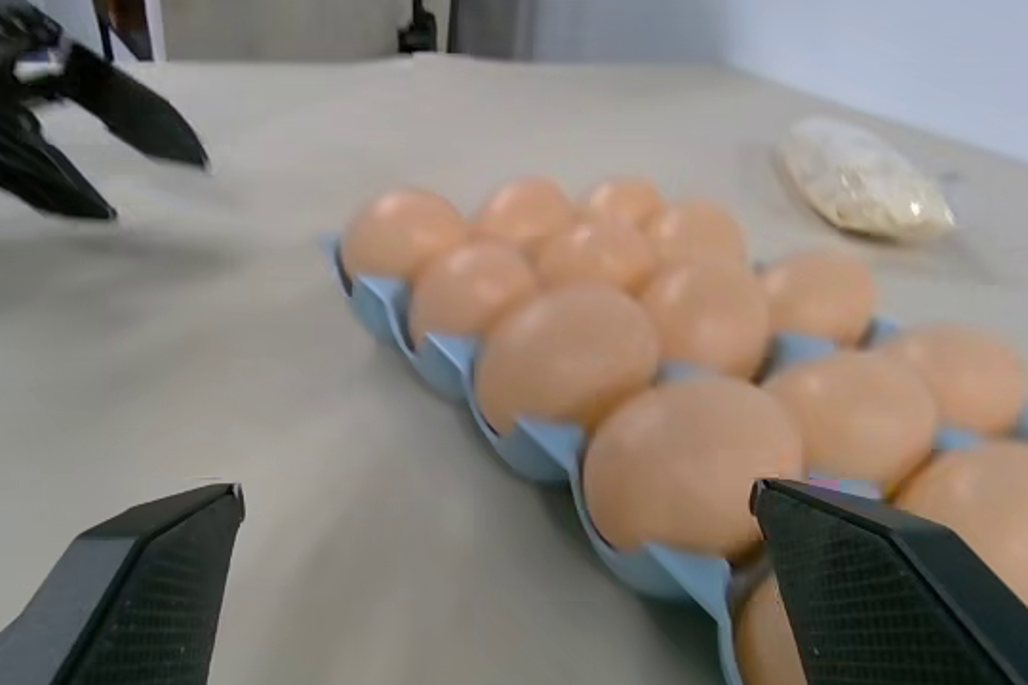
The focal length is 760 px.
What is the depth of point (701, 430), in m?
0.167
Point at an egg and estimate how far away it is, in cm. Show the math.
Pixel: (674, 463)
Edge pixels: (585, 457), (802, 473)
Size in pixels = √((802 - 585)² + (473 - 457)²) = 218 px
Real size ≈ 4.9 cm
Depth = focal length · real size / size in pixels = 760 · 4.9 / 218 = 17.1 cm
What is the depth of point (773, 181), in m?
0.496
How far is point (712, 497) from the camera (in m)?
0.162
